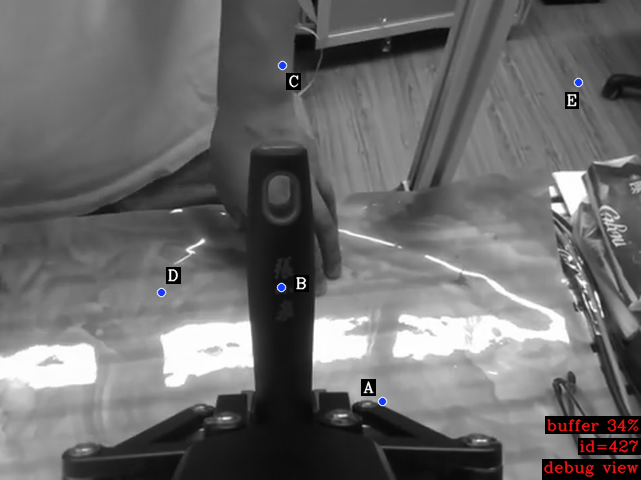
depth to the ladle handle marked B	141 mm
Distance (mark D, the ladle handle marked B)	419 mm
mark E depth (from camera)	2040 mm
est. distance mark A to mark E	1862 mm
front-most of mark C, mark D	mark C
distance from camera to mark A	492 mm
